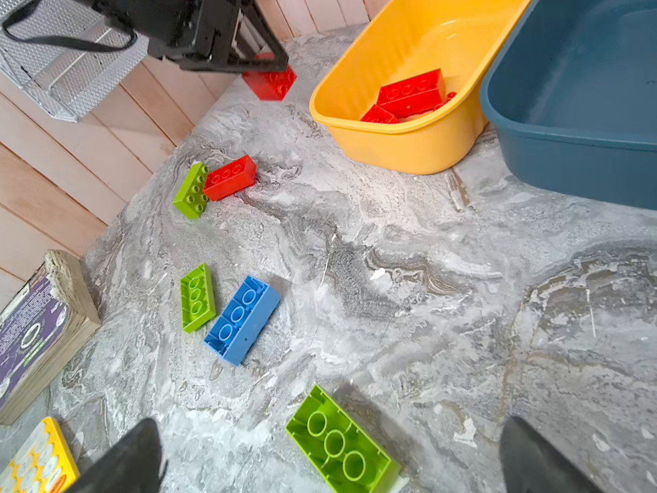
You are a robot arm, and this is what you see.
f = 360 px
my fingertips and the lime brick at <340, 451>, less than 60 millimetres apart? (Y/N)
Answer:
N
